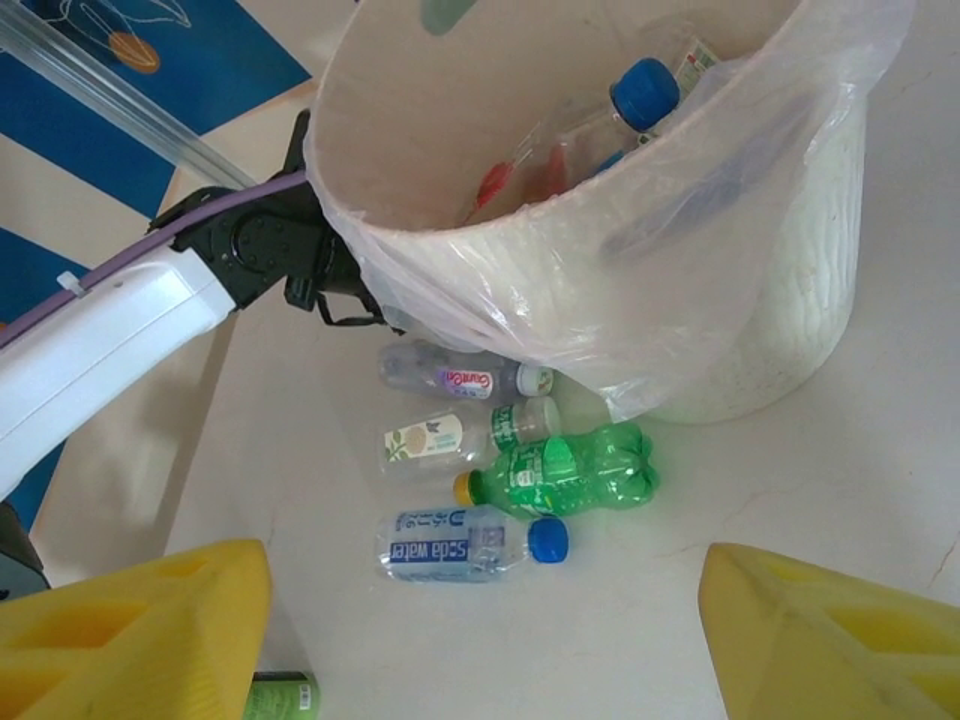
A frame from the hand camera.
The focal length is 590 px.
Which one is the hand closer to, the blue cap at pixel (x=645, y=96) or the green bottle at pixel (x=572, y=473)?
It would be the blue cap.
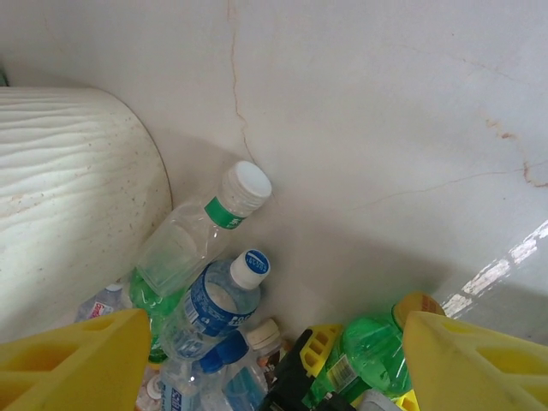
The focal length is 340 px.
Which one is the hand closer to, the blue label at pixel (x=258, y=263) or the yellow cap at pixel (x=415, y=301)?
It would be the yellow cap.
